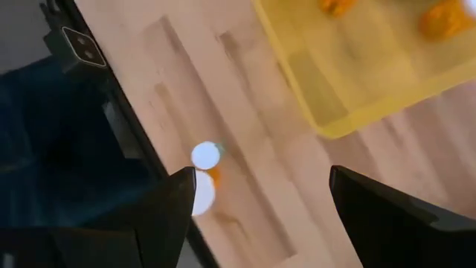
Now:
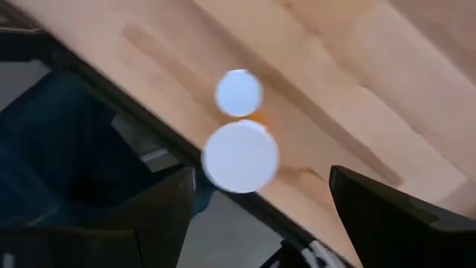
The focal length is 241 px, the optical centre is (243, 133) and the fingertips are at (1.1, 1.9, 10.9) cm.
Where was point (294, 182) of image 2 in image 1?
[224, 226]
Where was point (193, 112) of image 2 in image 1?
[177, 155]
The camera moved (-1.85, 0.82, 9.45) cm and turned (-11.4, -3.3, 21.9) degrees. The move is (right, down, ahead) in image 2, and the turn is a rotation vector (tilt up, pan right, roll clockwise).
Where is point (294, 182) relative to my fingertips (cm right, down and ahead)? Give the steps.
Same point in image 1: (224, 226)
Lens distortion: small
Corrected for the turn = (224, 226) rotated by (11.4, 3.3, -21.9) degrees = (264, 173)
Disparity in x = 264 - 294 = -30 px
Pixels from centre = 264 - 243 = 21 px
Depth = (focal length * move right - pixels from centre * move ahead) / disparity = (241 * (-1.85) - 21 * 9.45) / (-30) = (-445.85 - 198.45) / (-30) = -644.3 / (-30) = 21.5 cm
Right of the camera = (x - centre x) * depth / focal length = (294 - 243) * 21.5 / 241 = 4.5 cm
Down from the camera = (y - centre y) * depth / focal length = (182 - 133) * 21.5 / 241 = 4.4 cm
Offset = (right, down, depth) - fingertips = (4.5, 4.4, 21.5) - (1.1, 1.9, 10.9) = (3.4, 2.5, 10.6) cm
Between the fingers? no
